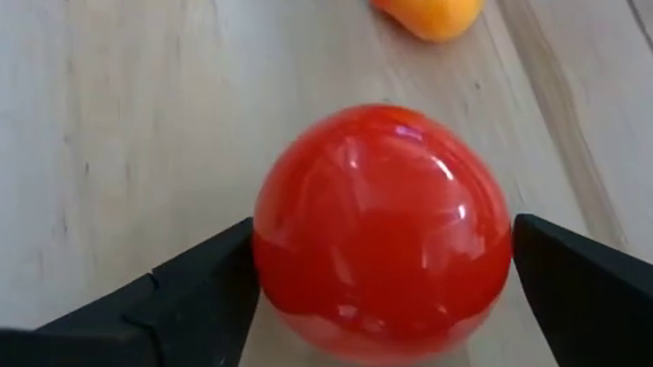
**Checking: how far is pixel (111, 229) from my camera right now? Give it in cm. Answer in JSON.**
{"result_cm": 12.2}

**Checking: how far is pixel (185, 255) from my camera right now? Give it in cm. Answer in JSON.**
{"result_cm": 8.3}

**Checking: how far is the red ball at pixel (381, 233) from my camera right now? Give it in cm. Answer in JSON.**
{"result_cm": 7.6}

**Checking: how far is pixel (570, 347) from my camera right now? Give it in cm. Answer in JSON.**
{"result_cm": 8.3}

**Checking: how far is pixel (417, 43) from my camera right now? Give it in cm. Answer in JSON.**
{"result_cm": 13.4}

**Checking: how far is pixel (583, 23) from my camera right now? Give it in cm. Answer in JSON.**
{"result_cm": 13.5}

